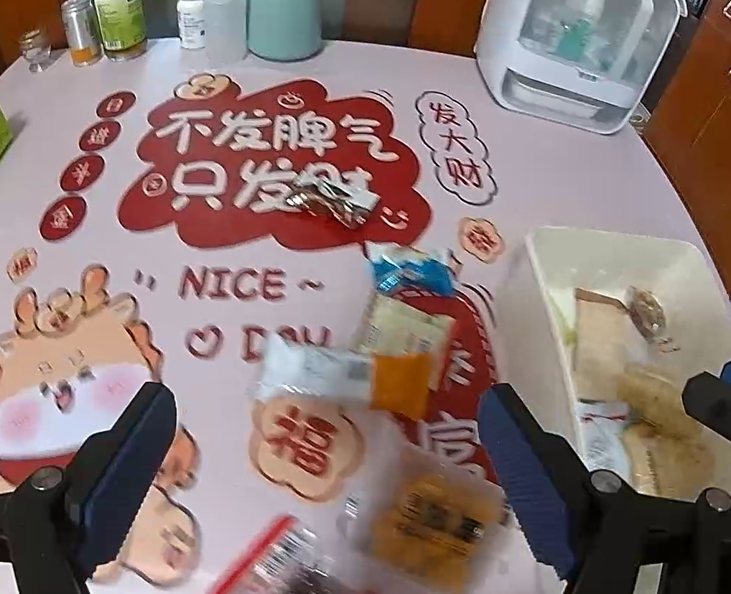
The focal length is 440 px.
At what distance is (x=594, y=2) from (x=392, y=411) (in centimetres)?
58.7

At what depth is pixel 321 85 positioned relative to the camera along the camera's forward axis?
1.788ft

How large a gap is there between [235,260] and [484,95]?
1.495 ft

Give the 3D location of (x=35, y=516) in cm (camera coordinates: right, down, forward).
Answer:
(-5.8, 4.1, 5.6)

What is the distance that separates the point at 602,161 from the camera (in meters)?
0.570

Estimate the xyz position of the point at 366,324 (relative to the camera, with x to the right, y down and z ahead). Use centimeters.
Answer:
(0.1, 2.2, 35.6)

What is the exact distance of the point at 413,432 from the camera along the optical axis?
32.9cm

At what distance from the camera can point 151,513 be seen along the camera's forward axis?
0.853 ft

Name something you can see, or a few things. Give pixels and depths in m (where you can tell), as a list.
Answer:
- clear red-edged packet (293, 583)
- orange-and-white packet (347, 378): 0.316 m
- beige packet (401, 325): 0.358 m
- blue packet (408, 270): 0.379 m
- mint canister (286, 11): 0.498 m
- silver packet (336, 202): 0.415 m

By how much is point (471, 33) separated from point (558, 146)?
0.852 ft

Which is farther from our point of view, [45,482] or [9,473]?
[9,473]

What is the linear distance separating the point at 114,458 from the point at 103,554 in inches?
0.82

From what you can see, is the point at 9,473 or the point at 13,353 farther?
the point at 13,353

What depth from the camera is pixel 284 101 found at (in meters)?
0.514

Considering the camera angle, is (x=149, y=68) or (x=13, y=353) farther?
(x=149, y=68)

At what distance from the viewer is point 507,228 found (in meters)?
0.458

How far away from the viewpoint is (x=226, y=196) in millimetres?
418

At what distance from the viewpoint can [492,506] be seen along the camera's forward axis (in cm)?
26.7
